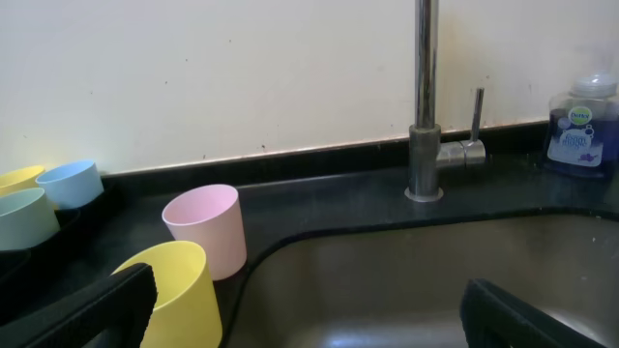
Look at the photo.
larger camera distance the pale pink cup at (205, 227) or the blue soap bottle at (580, 127):
The blue soap bottle
estimated 3D distance, the faucet at (425, 116) to the blue soap bottle at (580, 127):
0.200 meters
point (538, 217) depth:
0.360 meters
distance camera to the faucet at (425, 116):
0.369 meters
point-to-point distance the pale pink cup at (205, 227)–point (432, 211):
0.264 meters
dist point (611, 209) to point (250, 69):
0.467 meters
point (397, 15) camera depth:
0.418 meters
